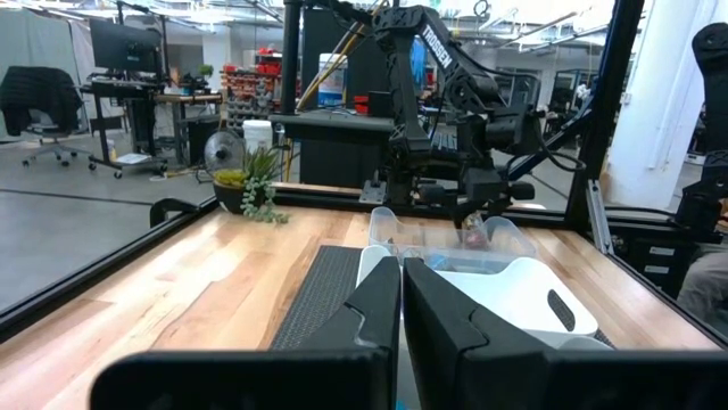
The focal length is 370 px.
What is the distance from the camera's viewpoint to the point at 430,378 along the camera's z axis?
0.07m

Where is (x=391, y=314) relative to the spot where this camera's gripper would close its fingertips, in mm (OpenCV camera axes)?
(-6, 1, -40)

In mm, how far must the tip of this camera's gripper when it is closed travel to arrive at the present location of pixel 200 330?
366

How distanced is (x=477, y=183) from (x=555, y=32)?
4409 millimetres

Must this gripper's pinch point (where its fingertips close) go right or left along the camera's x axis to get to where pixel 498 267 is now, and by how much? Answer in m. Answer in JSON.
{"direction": "right", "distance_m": 0.164}

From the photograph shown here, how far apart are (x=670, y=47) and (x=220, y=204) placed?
319.8cm

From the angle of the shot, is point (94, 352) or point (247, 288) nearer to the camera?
point (94, 352)

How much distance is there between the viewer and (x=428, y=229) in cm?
66.0

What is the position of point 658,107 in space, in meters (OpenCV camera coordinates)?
(2.098, -0.734, 2.630)

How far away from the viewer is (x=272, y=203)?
0.76m

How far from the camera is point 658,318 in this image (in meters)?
0.50

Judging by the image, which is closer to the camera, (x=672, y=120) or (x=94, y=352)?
(x=94, y=352)

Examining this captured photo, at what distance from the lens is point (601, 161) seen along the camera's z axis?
719 millimetres

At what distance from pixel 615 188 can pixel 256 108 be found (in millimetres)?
3672

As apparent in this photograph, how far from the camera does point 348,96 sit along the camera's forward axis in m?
1.43

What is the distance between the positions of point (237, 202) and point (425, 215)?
1.276 ft

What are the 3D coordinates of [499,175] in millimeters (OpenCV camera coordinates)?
(228, -57, 634)

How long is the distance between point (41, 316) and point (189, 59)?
190.33 inches

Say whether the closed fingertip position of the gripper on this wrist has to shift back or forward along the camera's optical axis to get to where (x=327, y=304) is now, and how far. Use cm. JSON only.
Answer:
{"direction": "forward", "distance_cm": 33.8}

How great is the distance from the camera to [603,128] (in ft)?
2.29

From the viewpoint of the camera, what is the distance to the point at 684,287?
756 millimetres

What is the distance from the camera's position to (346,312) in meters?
0.07

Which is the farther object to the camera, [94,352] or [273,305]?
[273,305]

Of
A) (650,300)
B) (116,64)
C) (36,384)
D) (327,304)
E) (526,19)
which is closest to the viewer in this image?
(36,384)

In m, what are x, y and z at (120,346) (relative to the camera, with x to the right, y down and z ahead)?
(-0.251, 0.139, 0.370)

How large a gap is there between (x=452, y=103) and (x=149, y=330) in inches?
20.99

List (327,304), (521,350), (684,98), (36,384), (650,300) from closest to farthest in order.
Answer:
(521,350) < (36,384) < (327,304) < (650,300) < (684,98)
